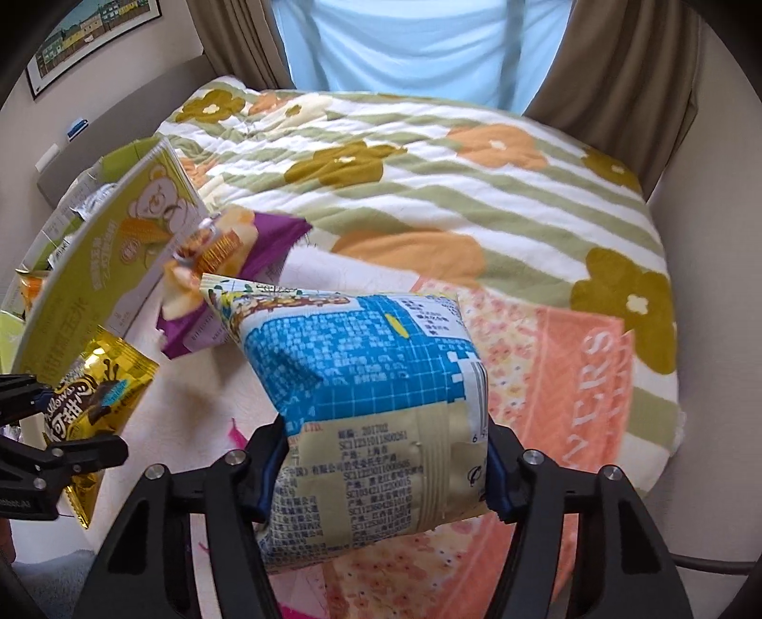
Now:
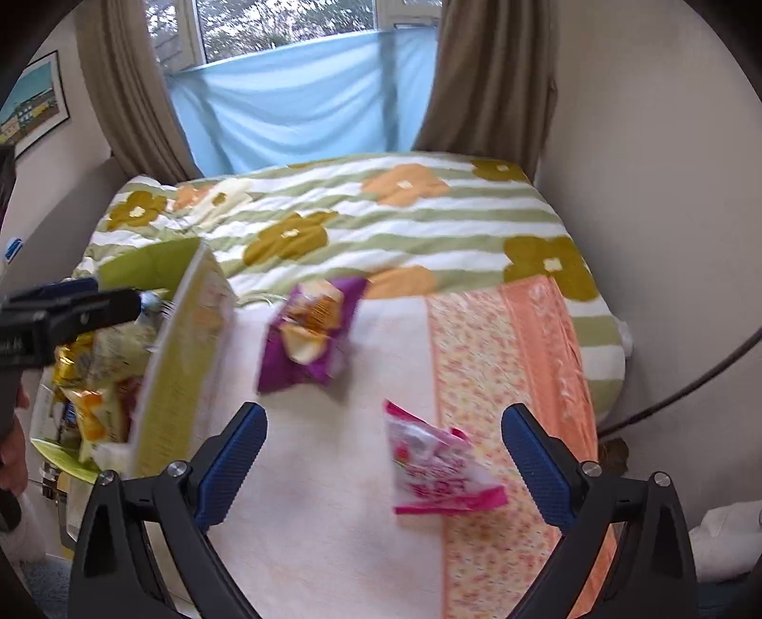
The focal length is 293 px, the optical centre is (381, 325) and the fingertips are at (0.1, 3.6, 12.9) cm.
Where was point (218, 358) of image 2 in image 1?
[153, 277]
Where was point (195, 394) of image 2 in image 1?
[105, 310]
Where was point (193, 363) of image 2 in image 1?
[108, 277]
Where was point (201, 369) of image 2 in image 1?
[121, 285]
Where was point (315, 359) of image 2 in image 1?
[179, 317]
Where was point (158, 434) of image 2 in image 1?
[48, 342]
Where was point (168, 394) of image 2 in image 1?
[66, 304]
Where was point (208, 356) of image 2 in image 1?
[136, 273]
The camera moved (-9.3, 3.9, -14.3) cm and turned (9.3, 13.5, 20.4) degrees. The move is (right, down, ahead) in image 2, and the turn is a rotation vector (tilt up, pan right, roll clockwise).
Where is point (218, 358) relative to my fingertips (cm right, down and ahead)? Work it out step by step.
Match in image 1: (153, 277)
Lens distortion: too large to triangulate
Estimated depth ≈ 31.1 cm
Right of the camera ≈ -19.6 cm
Down from the camera ≈ 4.0 cm
Offset = (right, down, depth) - fingertips = (-19.6, 4.0, 31.1) - (0.1, 3.6, 12.9) = (-19.7, 0.4, 18.2) cm
Would closing now pinch that exact spot? no
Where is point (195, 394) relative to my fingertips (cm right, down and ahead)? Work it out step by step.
Match in image 1: (105, 310)
Lens distortion: too large to triangulate
Estimated depth ≈ 25.4 cm
Right of the camera ≈ -19.4 cm
Down from the camera ≈ 7.1 cm
Offset = (right, down, depth) - fingertips = (-19.4, 7.1, 25.4) - (0.1, 3.6, 12.9) = (-19.5, 3.5, 12.5) cm
Would closing now pinch that exact spot? no
